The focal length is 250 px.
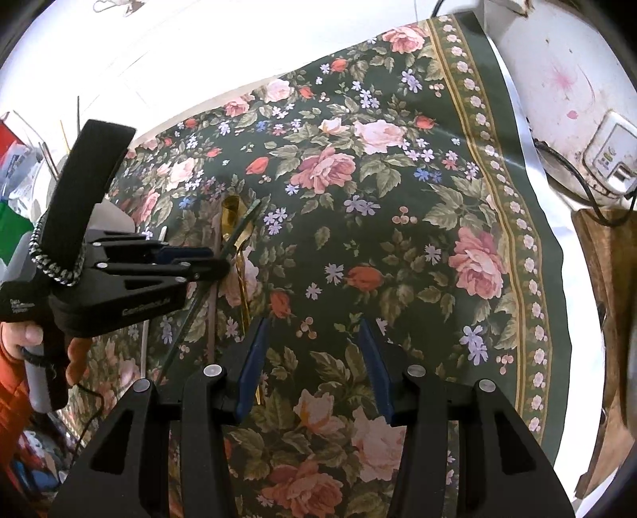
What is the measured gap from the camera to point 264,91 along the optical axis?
28.5cm

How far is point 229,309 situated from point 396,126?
248 mm

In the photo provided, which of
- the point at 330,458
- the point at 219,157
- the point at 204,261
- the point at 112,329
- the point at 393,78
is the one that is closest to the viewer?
the point at 112,329

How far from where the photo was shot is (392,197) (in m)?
0.188

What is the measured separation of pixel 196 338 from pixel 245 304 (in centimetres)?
5.8

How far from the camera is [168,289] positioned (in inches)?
4.78

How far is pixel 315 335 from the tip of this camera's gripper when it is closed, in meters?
0.034

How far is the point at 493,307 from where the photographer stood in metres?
0.140

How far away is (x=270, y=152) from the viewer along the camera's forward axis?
0.254m

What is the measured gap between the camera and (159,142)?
350 mm

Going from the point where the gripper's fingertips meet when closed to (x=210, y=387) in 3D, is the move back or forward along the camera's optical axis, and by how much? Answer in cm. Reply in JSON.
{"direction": "back", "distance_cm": 6.5}

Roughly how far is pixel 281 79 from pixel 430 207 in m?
0.272

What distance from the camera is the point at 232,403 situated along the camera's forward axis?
0.207 feet

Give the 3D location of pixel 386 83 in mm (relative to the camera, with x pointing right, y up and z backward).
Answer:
(84, 200, -210)

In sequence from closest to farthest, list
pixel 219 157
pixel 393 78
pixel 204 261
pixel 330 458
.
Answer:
pixel 330 458
pixel 204 261
pixel 393 78
pixel 219 157

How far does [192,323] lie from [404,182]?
22.5cm

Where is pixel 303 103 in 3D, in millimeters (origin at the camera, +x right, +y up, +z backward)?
(-11, 212, -276)

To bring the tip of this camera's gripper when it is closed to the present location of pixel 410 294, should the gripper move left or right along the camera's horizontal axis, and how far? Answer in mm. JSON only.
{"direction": "right", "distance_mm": 66}

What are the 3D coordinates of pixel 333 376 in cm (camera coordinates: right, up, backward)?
(1.5, -7.5, -15.1)

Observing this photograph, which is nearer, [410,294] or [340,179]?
[410,294]

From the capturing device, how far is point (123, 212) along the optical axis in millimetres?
265

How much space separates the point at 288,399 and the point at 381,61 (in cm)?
33.7

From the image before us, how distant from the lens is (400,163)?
0.673 feet

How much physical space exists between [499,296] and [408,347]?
0.081 meters

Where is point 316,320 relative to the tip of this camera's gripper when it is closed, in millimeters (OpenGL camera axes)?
(2, -2, -35)

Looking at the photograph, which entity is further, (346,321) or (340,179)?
(340,179)

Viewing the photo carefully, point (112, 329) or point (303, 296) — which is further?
point (303, 296)
